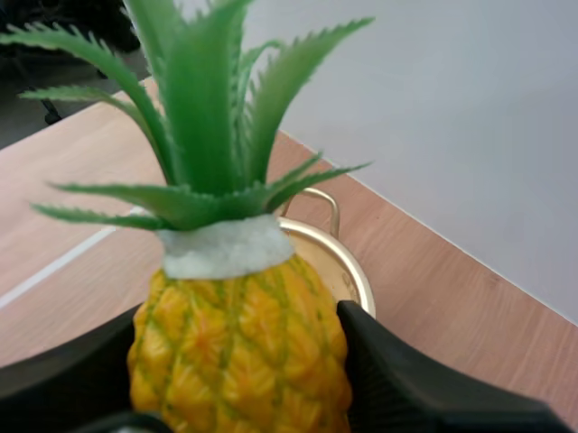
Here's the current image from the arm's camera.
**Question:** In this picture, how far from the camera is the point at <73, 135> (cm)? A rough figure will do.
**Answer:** around 44 cm

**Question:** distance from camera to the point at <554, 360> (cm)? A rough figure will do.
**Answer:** around 29 cm

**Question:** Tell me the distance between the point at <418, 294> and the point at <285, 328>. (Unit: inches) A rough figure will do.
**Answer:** around 11 in

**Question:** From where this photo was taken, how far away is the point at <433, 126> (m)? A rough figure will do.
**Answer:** around 0.30 m

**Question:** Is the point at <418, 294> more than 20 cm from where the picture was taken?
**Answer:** yes

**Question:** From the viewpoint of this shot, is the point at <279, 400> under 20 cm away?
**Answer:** yes

